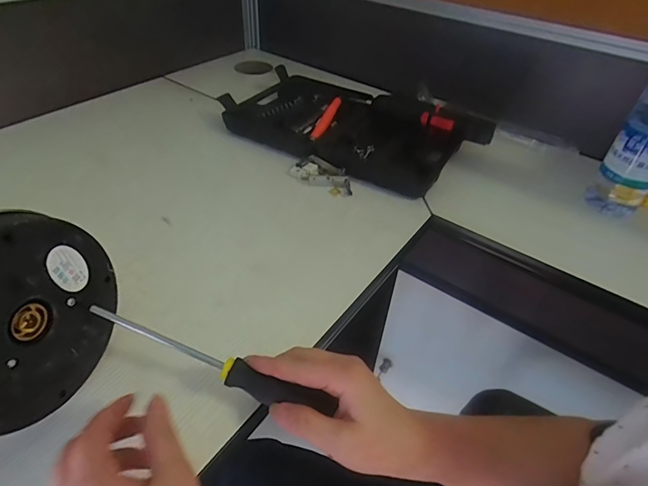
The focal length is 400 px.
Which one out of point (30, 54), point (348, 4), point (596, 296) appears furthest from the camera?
point (348, 4)

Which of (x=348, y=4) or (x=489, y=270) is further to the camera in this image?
(x=348, y=4)

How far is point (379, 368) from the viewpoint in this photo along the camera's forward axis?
31.27 inches

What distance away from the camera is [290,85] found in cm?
73.6

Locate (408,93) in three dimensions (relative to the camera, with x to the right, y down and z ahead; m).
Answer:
(0.157, -0.279, 0.755)

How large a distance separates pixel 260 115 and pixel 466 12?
1.145 ft

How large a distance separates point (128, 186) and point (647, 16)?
2.564 feet

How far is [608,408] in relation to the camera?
0.497m

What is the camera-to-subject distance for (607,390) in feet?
1.648

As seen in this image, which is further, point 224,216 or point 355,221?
point 224,216

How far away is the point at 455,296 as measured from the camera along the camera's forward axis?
1.982ft

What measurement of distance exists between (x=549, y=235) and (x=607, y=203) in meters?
0.084

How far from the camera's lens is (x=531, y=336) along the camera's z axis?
55.6 cm

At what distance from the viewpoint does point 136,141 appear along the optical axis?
0.690m

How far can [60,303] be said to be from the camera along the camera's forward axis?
0.290 meters

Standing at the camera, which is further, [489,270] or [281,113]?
[281,113]

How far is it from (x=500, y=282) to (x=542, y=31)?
14.13 inches

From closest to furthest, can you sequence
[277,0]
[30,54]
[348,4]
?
[30,54] → [348,4] → [277,0]

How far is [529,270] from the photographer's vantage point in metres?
0.465

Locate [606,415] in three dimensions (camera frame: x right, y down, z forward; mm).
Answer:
(347, 212, 497)

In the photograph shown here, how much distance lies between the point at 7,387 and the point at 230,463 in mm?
314

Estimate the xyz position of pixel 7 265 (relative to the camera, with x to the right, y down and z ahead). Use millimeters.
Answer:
(-196, 14, 250)

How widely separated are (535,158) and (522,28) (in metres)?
0.191
